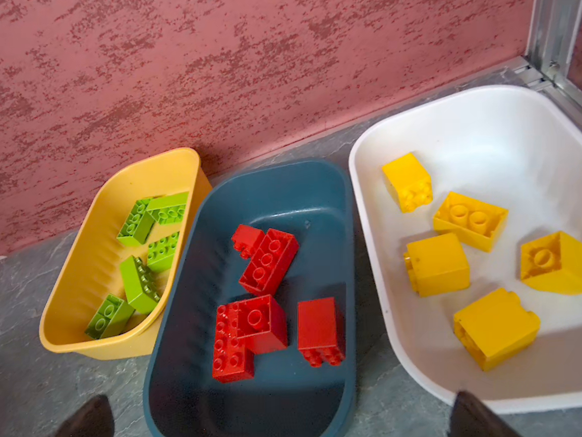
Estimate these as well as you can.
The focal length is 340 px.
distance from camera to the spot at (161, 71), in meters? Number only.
0.411

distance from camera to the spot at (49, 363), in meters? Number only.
0.399

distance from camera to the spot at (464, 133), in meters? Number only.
0.346

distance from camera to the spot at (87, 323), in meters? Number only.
0.385

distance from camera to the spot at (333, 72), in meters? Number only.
0.438

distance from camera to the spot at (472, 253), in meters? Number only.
0.299

